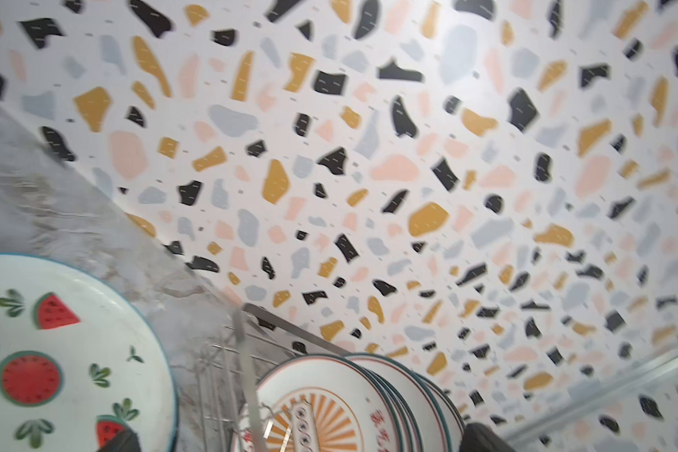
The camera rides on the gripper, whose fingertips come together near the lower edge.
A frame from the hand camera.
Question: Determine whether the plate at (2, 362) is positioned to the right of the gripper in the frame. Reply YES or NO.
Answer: NO.

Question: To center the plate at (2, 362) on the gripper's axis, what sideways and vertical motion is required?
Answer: 20.3 centimeters to the left, 7.0 centimeters down.

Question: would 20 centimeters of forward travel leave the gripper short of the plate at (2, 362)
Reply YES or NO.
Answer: NO.

